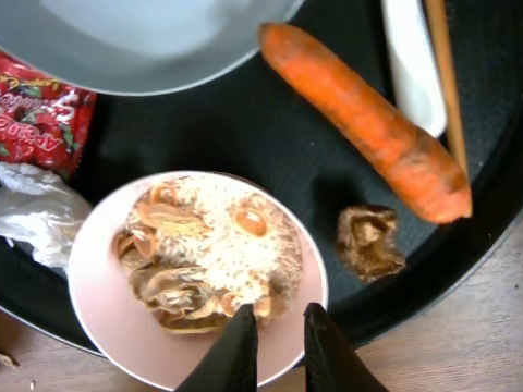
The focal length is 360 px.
If I'm the end effector, what's the offset to the carrot at 371,113 from my fingertips? A rough figure will do. right: 4 cm; up: 4 cm; forward: 8 cm
What is the projected distance from the fingertips to the pinkish bowl at 99,317 along the approach direction? A rough figure will do. about 6 cm
The pinkish bowl at 99,317, relative to the gripper: left side or right side? left
